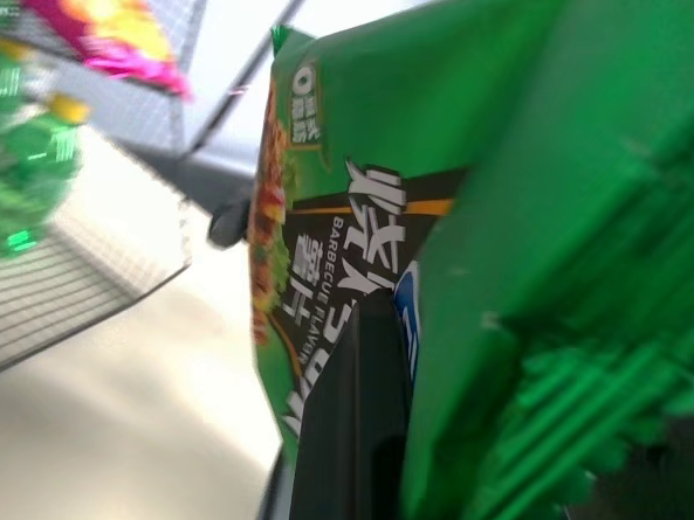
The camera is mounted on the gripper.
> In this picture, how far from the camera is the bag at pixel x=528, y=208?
~70 mm
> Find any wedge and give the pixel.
no wedge in view
